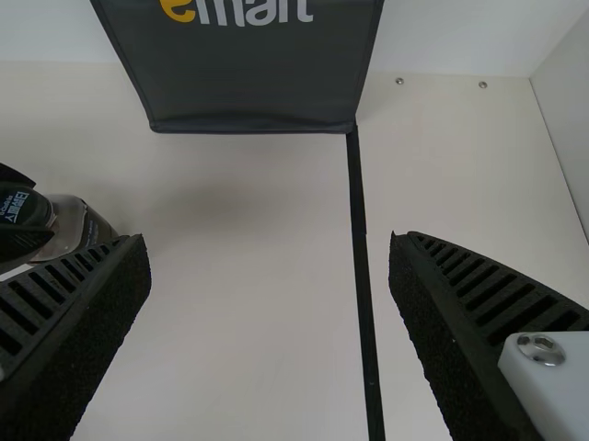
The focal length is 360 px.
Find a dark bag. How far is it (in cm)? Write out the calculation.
Pixel: (215, 66)
Endpoints: (124, 66), (367, 66)
Size in pixels = 367 - 124 = 243 px
True size ≈ 28.9 cm
Depth = focal length * true size / size in pixels = 360 * 28.9 / 243 = 42.8 cm
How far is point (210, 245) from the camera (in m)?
0.455
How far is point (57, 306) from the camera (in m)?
0.078
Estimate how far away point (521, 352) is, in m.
0.062
